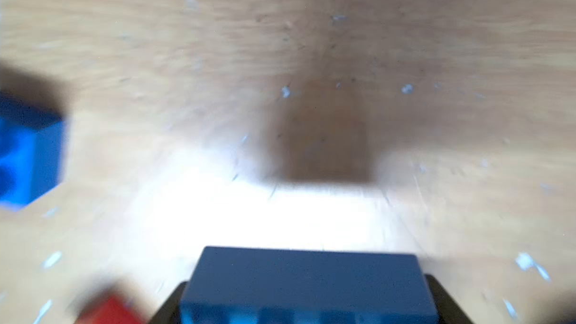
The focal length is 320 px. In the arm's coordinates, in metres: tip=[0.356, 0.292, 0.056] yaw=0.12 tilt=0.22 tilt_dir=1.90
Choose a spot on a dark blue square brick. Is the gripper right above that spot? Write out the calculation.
Dark blue square brick: pixel (0, 137)
Going straight down, the gripper lands at: (296, 297)
Error right in the picture: about -0.108 m
Error up in the picture: about 0.037 m
Picture right, in the arm's axes = (cos(yaw), sin(yaw)) = (cos(0.12), sin(0.12)) = (0.993, 0.120)
Picture up, in the arm's axes = (-sin(yaw), cos(yaw)) = (-0.120, 0.993)
Move = error right * picture right + error up * picture up = -0.108 * (0.993, 0.120) + 0.037 * (-0.120, 0.993) = (-0.112, 0.024) m
Target = tip + move = (0.356, 0.292) + (-0.112, 0.024) = (0.244, 0.316) m
Distance to move = sqrt((-0.112)^2 + 0.024^2) = 0.115 m
Lined up (within 0.02 m)? 0.115 >= 0.02, so no
